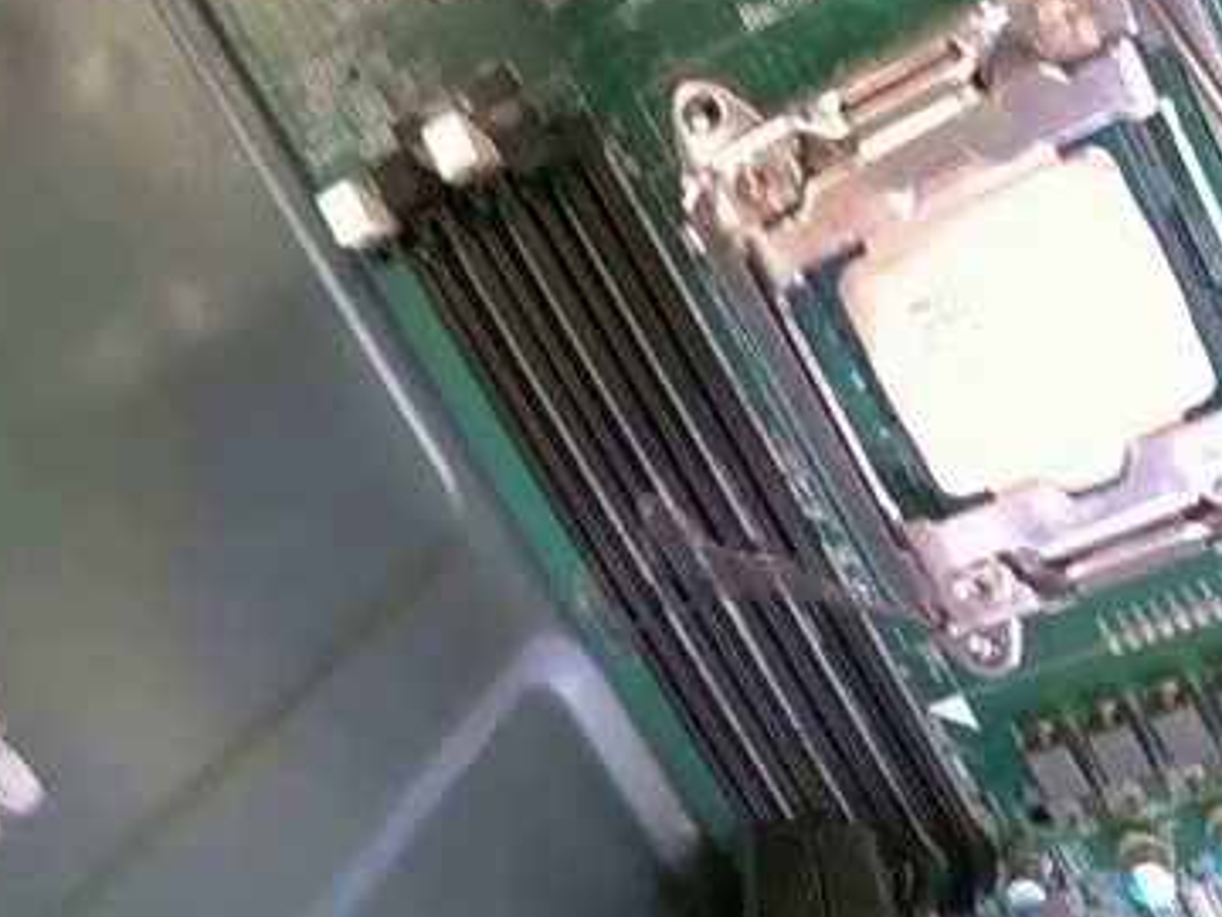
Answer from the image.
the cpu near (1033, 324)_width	4.3 cm
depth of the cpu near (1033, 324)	18.5 cm
